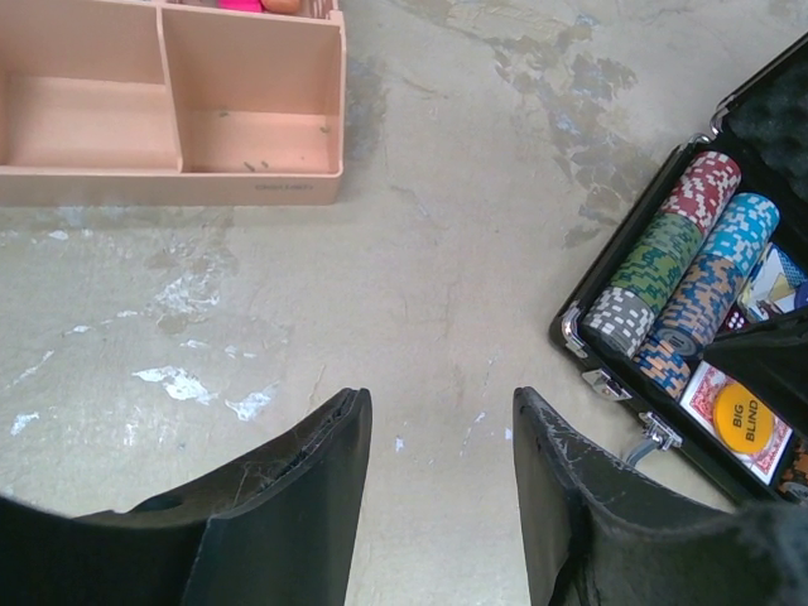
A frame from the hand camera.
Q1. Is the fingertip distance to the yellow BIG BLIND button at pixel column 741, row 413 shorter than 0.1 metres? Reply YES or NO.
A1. NO

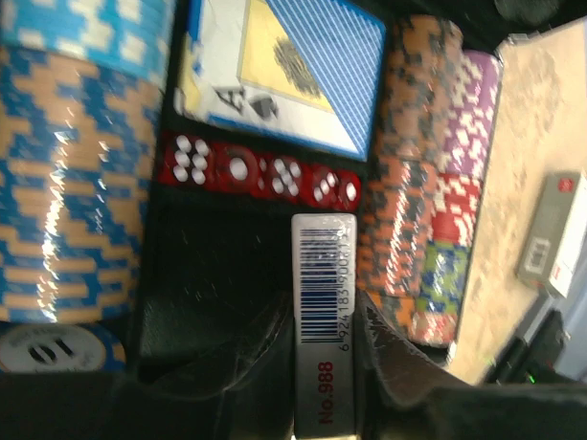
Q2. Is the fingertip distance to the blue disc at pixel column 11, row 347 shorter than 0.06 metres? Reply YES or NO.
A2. NO

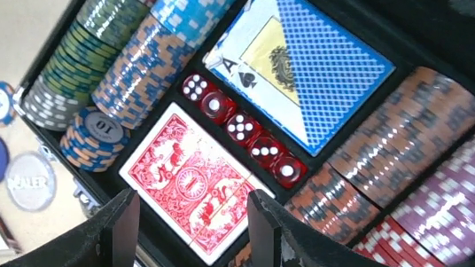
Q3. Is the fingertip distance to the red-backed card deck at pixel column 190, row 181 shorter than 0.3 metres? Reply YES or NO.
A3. YES

